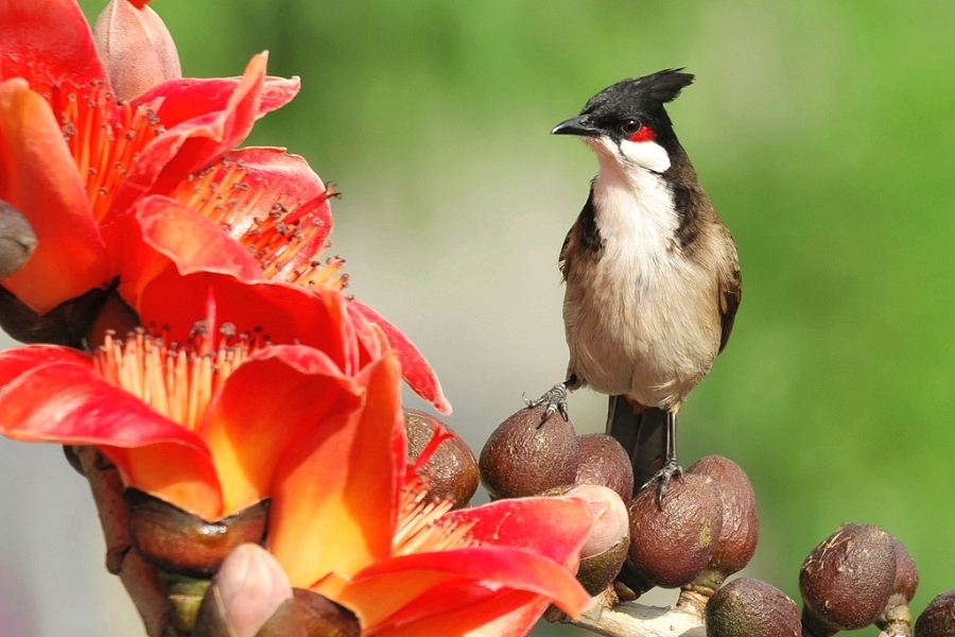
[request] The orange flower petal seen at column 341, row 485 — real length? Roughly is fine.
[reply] 8 centimeters
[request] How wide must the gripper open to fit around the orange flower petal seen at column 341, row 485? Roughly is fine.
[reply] 4 centimeters
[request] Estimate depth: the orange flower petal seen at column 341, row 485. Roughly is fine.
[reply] 57 centimeters
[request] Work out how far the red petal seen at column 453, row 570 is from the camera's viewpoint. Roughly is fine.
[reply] 56 centimeters
